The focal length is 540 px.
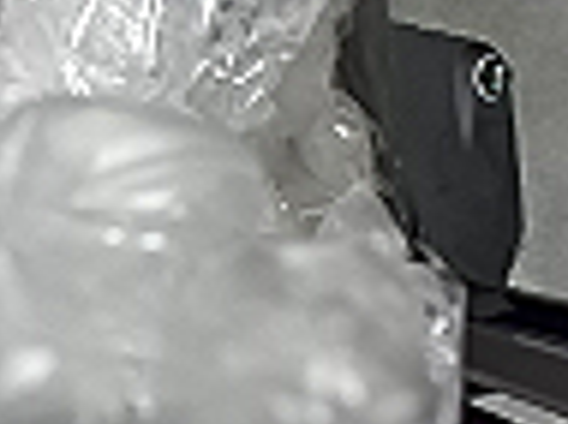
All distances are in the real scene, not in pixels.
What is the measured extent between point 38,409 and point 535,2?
1301 millimetres

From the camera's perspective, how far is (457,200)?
25.81 inches

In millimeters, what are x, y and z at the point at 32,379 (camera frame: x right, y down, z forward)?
(-53, 36, 113)

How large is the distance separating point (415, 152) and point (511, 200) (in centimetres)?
16.6

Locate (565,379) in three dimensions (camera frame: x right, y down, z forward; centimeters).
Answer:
(12.7, 7.6, 25.6)

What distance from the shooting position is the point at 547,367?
26.2cm

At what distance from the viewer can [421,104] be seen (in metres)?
0.639

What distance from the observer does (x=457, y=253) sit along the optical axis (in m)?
0.647

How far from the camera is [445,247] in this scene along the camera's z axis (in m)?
0.637

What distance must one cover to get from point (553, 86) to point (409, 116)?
2.495 ft

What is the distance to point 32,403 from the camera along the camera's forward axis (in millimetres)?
111

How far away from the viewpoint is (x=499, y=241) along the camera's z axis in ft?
2.264

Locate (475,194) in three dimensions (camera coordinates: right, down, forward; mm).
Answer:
(230, -22, 672)

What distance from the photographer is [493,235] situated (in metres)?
0.685

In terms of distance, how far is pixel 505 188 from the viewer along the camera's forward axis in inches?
27.62
